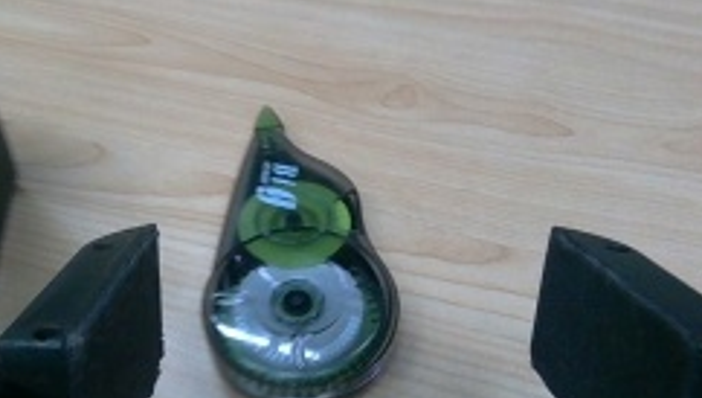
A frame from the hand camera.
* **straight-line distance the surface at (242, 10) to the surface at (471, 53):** 96 millimetres
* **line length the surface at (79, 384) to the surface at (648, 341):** 67 millimetres
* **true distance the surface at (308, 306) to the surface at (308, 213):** 30 millimetres
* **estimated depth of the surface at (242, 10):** 268 millimetres
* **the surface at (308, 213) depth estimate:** 174 millimetres
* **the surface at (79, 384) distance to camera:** 66 millimetres
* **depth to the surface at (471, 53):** 249 millimetres
